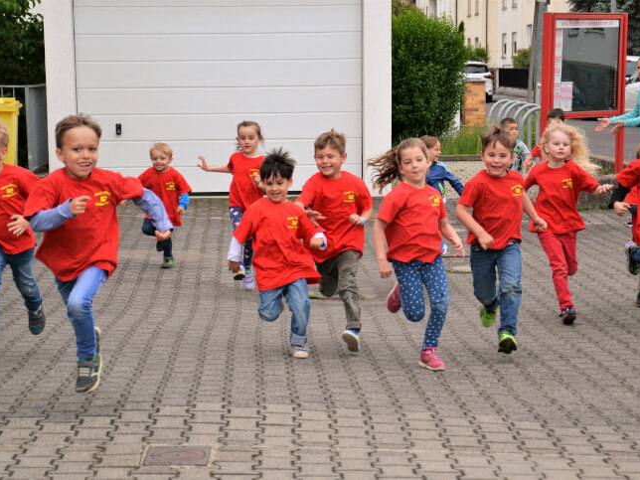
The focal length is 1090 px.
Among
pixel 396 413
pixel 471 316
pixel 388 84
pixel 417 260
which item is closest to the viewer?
pixel 396 413

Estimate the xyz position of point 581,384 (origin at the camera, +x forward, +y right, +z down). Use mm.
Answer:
(6504, 1558, 858)

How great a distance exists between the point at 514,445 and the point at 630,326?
3269 millimetres

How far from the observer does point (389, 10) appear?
15454 millimetres

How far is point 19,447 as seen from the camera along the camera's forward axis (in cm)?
509

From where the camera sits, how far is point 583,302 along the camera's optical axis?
919 centimetres

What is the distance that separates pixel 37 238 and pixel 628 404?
7.94 meters

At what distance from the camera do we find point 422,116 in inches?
825

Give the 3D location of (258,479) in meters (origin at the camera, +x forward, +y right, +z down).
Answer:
(4.65, -0.26, 1.03)

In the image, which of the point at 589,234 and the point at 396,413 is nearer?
the point at 396,413

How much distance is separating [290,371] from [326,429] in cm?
135

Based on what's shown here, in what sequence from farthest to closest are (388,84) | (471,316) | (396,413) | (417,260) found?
(388,84) → (471,316) → (417,260) → (396,413)

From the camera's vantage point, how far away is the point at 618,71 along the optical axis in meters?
15.9

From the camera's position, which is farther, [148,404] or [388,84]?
[388,84]

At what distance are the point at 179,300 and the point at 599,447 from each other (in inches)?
194

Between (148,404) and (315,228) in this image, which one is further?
(315,228)

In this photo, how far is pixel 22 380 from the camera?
6436 millimetres

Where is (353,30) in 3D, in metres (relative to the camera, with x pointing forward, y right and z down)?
(15.55, 0.48, -3.00)

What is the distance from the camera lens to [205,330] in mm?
8140

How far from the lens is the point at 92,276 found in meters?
5.93

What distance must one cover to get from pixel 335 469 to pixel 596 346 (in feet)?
10.9

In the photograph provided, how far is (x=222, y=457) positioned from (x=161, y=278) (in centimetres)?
569

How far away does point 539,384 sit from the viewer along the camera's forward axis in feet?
21.4
